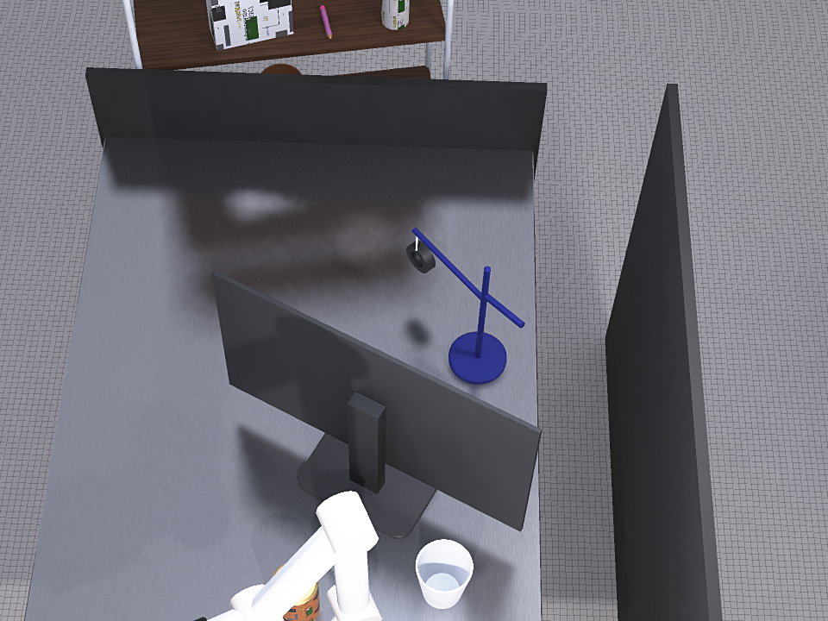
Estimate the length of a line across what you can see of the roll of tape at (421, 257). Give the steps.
Real size: about 5.8 cm
Endpoints: (409, 245), (432, 268)
Size in the image = sqrt((432 - 409)^2 + (268 - 245)^2) = 33 px
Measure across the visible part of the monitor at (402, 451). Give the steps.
Real size: about 55.7 cm
Endpoints: (227, 366), (525, 511)
Size in the image = sqrt((525 - 227)^2 + (511 - 366)^2) = 331 px
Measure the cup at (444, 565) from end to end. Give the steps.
Real size: about 11.0 cm
Endpoints: (444, 540), (444, 608)
Size in the image = 608 - 540 = 68 px
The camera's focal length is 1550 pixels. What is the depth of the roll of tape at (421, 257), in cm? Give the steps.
Depth = focal length * real size / size in the image = 1550 * 5.8 / 33 = 272.4 cm
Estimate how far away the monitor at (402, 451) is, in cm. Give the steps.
Depth = focal length * real size / size in the image = 1550 * 55.7 / 331 = 260.8 cm
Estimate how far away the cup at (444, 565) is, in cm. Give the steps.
Depth = focal length * real size / size in the image = 1550 * 11.0 / 68 = 250.7 cm
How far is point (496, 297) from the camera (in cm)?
285.2
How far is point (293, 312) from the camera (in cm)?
232.4
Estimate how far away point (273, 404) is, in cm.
262.1
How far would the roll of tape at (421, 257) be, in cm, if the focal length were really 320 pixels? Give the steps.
Depth = focal length * real size / size in the image = 320 * 5.8 / 33 = 56.2 cm
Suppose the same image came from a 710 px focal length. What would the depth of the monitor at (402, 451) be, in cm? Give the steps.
Depth = focal length * real size / size in the image = 710 * 55.7 / 331 = 119.5 cm
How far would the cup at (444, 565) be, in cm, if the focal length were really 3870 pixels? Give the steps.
Depth = focal length * real size / size in the image = 3870 * 11.0 / 68 = 626.0 cm
